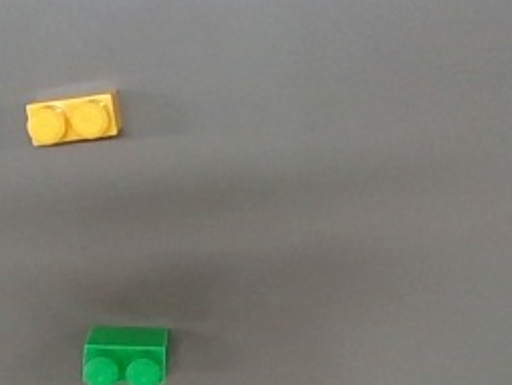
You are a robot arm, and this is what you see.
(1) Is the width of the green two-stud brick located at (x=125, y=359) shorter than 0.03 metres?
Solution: no
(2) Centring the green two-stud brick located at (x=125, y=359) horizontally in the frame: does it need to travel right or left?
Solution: right
